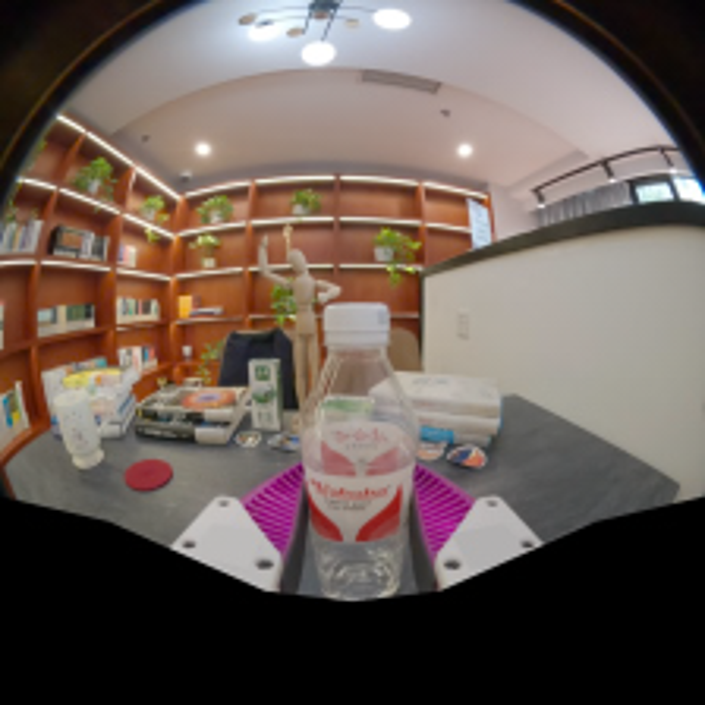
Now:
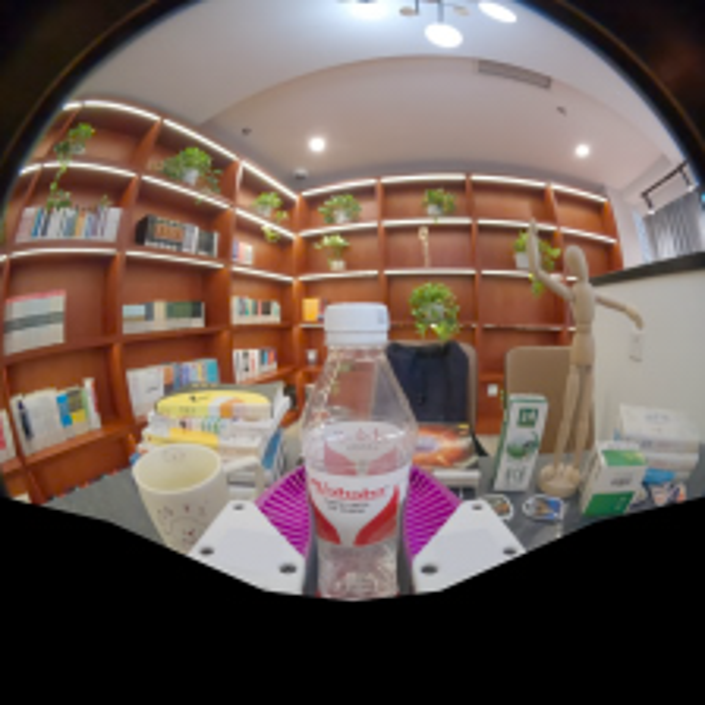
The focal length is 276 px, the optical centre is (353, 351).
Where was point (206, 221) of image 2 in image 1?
[100, 228]
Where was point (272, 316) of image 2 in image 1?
[151, 314]
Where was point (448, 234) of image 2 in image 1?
[313, 231]
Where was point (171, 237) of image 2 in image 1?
[73, 244]
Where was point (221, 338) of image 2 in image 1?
[108, 337]
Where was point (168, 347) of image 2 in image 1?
[68, 349]
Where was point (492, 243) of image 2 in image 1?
[354, 239]
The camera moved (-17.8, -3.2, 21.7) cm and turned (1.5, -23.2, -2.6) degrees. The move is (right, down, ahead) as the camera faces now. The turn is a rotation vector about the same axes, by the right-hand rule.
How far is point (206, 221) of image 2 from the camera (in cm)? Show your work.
Match in image 1: (100, 228)
Lens distortion: too large to triangulate
Depth by eye ≈ 161.6 cm
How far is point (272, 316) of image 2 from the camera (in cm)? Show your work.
Match in image 1: (151, 314)
Lens distortion: too large to triangulate
Depth by eye ≈ 231.0 cm
